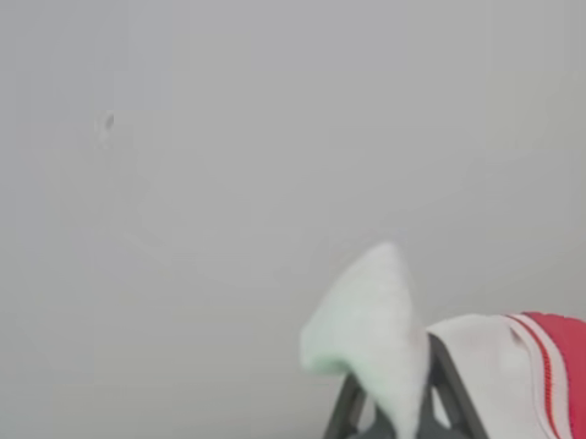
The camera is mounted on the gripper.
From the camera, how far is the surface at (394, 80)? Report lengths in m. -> About 0.422 m
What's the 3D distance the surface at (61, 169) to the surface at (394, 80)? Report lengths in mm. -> About 233 mm
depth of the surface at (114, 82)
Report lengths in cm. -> About 40.7 cm
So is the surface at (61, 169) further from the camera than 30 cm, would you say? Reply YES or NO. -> YES
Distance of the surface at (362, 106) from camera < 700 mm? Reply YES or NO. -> YES
